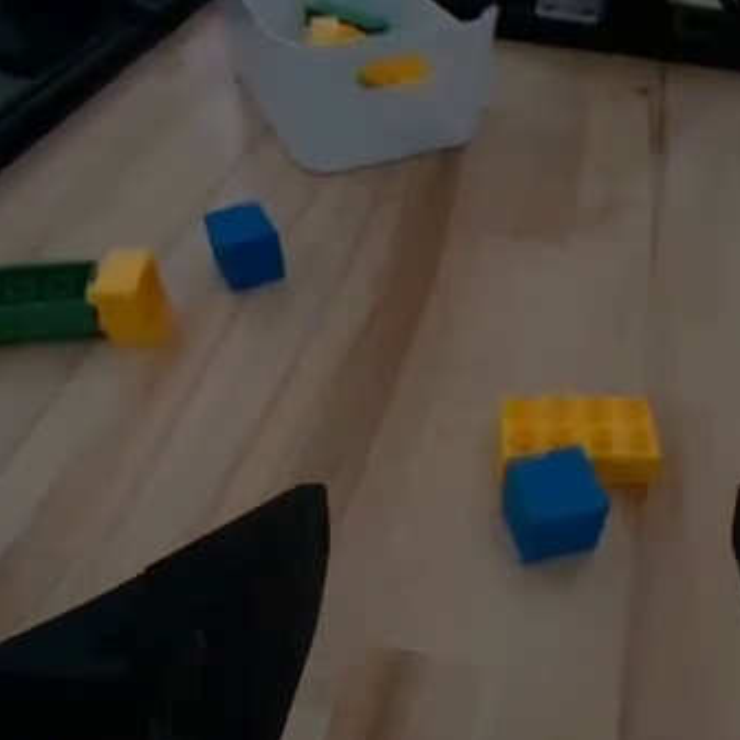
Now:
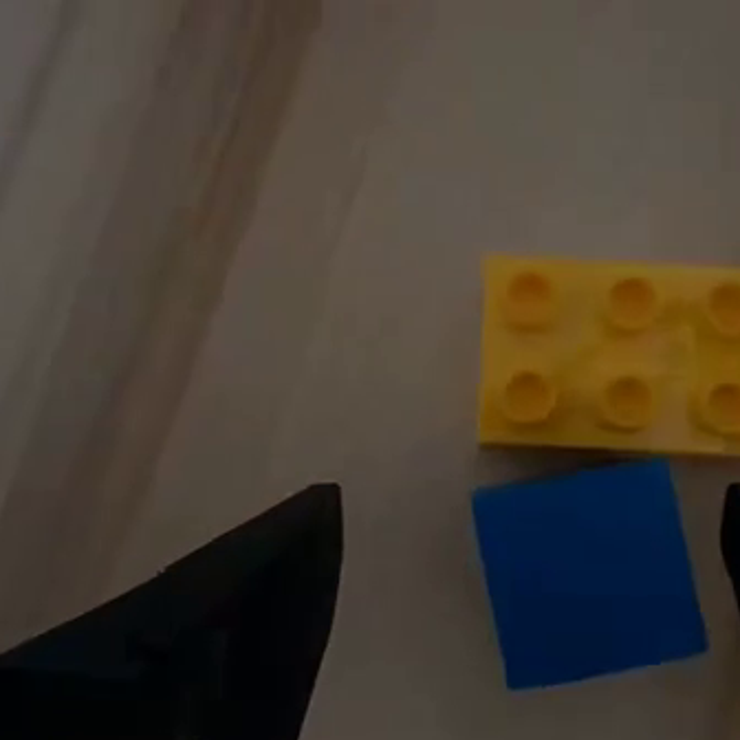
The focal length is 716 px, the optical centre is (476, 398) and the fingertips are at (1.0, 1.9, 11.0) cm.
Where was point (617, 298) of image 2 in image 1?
[553, 406]
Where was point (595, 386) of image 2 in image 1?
[551, 432]
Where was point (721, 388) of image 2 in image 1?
[599, 430]
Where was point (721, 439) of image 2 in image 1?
[602, 449]
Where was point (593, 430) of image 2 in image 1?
[552, 447]
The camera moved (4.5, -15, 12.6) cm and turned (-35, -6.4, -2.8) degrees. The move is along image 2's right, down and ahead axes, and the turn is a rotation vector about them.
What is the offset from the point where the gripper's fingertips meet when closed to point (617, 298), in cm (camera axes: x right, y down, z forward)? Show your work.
Match in image 1: (553, 406)
Lens distortion: small
Without the rotation = (553, 406) rotated by (35, 6.4, 2.8) degrees = (675, -90)
Shift in y = -90 − 298 = -388 px
Pixels from centre = -90 − 398 = -488 px
Depth = (focal length × move down − pixels from centre × move ahead) ÷ shift = (716 × (-15) − (-488) × 12.6) ÷ (-388) = (-10740 − (-6148.8)) ÷ (-388) = -4591.2 ÷ (-388) = 11.8 cm
Right of the camera = (x − centre x) × depth ÷ focal length = (617 − 476) × 11.8 ÷ 716 = 2.3 cm
Down from the camera = (y − centre y) × depth ÷ focal length = (298 − 398) × 11.8 ÷ 716 = -1.6 cm
From the fingertips = (right, down, depth) − fingertips = (2.3, -1.6, 11.8) − (1.0, 1.9, 11.0) = (1.3, -3.5, 0.8) cm
Between the fingers? no
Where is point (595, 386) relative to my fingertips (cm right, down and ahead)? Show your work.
Match in image 1: (551, 432)
Lens distortion: small
Without the rotation = (551, 432) rotated by (35, 6.4, 2.8) degrees = (668, -52)
Shift in y = -52 − 386 = -438 px
Pixels from centre = -52 − 398 = -450 px
Depth = (focal length × move down − pixels from centre × move ahead) ÷ shift = (716 × (-15) − (-450) × 12.6) ÷ (-438) = (-10740 − (-5670)) ÷ (-438) = -5070 ÷ (-438) = 11.6 cm
Right of the camera = (x − centre x) × depth ÷ focal length = (595 − 476) × 11.6 ÷ 716 = 1.9 cm
Down from the camera = (y − centre y) × depth ÷ focal length = (386 − 398) × 11.6 ÷ 716 = -0.2 cm
From the fingertips = (right, down, depth) − fingertips = (1.9, -0.2, 11.6) − (1.0, 1.9, 11.0) = (0.9, -2.1, 0.6) cm
Between the fingers? maybe
